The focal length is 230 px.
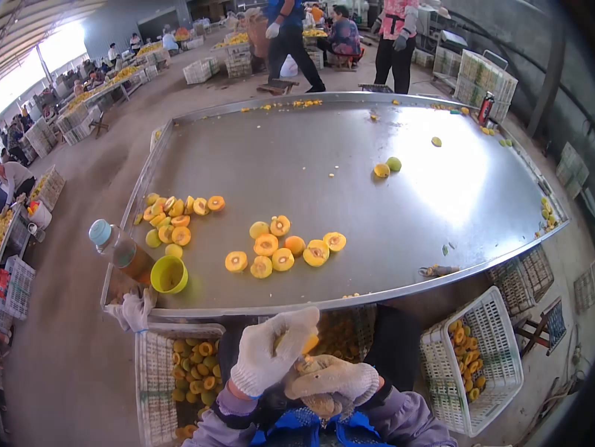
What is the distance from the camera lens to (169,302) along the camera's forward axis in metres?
0.553

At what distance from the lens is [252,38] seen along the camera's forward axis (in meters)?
2.214

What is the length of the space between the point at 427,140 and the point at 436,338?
903 mm

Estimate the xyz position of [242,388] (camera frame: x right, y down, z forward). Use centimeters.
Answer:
(-6.3, 21.1, 23.0)

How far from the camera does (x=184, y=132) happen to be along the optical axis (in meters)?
1.047

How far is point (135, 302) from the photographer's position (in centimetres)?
49.5

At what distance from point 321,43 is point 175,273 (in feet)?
10.701

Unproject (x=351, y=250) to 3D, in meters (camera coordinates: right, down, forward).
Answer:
(0.154, 0.076, 0.632)

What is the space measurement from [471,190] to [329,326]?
83.9cm

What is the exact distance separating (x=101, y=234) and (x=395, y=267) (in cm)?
79.0

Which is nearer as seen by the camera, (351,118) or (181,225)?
(181,225)

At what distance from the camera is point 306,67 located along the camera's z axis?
72.62 inches

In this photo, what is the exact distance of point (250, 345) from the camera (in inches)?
9.40

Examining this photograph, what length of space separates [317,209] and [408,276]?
34.7 centimetres

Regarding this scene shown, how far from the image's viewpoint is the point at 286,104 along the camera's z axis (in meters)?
1.137

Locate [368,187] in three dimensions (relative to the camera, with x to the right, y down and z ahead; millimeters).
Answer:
(252, -124, 777)

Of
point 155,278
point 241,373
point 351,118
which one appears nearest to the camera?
point 241,373

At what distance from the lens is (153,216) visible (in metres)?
0.678

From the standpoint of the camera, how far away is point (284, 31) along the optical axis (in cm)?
142.6

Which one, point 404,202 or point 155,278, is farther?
point 404,202

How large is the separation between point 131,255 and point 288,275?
45.0cm

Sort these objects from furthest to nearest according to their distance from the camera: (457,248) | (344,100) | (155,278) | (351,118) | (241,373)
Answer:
(344,100) > (351,118) > (457,248) > (155,278) > (241,373)

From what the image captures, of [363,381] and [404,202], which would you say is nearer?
[363,381]
